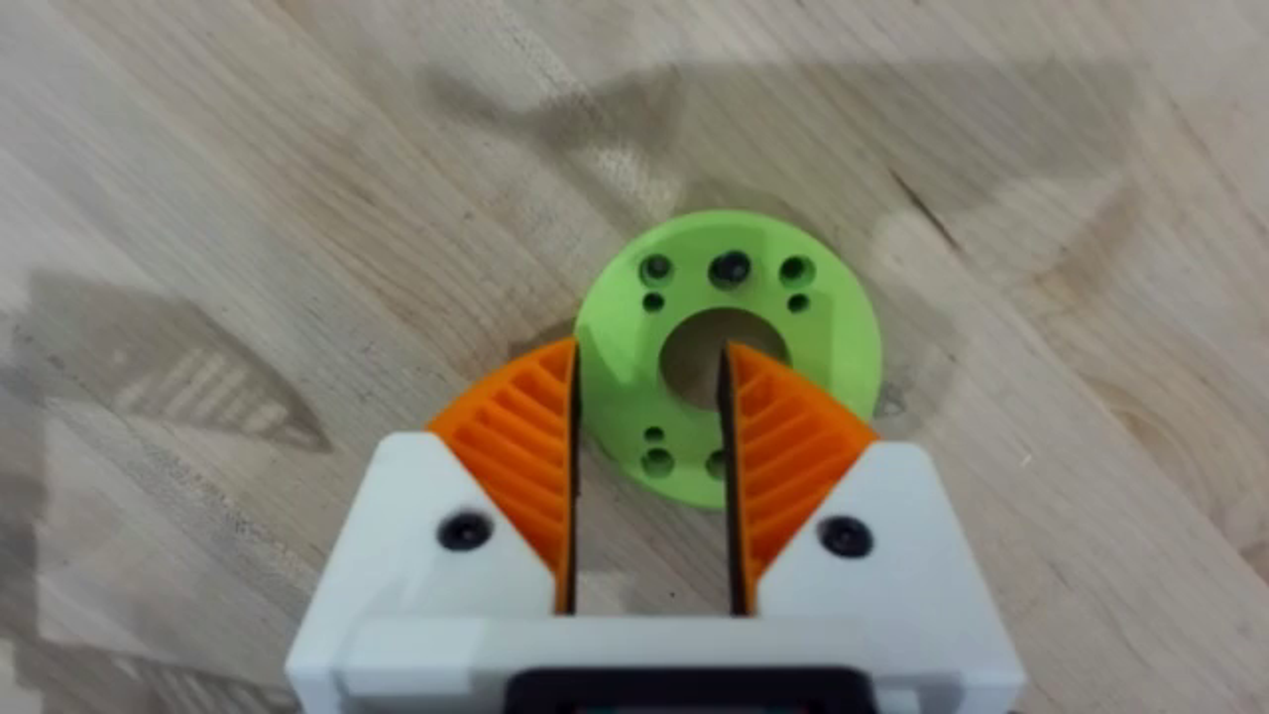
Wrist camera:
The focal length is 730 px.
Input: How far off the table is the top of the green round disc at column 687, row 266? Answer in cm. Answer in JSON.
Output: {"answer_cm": 3.7}
